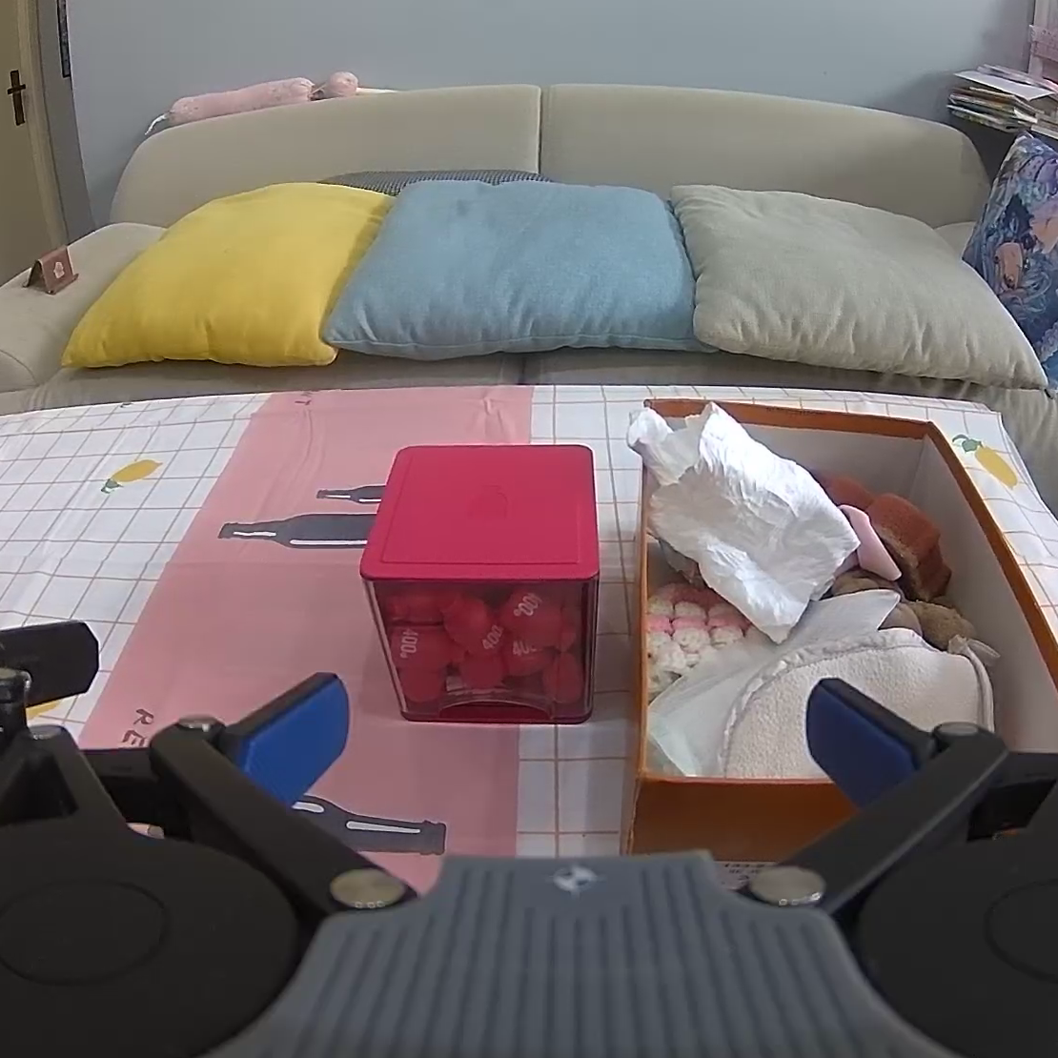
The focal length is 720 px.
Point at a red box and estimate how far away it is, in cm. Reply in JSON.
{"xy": [482, 560], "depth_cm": 35.7}
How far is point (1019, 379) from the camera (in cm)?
76.0
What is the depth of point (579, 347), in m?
0.81
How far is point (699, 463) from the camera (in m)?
0.38
